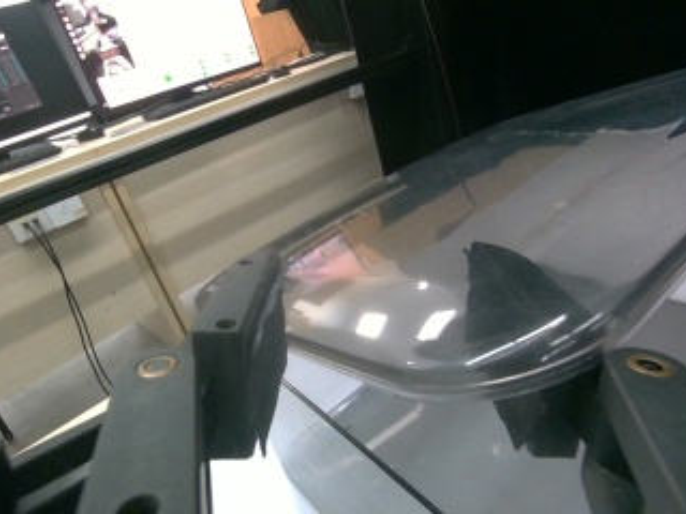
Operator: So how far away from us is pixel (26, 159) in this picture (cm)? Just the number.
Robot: 130
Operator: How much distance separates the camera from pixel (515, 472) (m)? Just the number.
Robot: 0.20
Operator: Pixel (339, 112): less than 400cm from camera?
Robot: Yes.
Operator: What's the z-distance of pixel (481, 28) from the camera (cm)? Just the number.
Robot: 128
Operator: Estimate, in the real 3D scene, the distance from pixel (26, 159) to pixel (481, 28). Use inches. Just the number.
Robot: 52
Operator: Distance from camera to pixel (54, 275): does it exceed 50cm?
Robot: Yes.
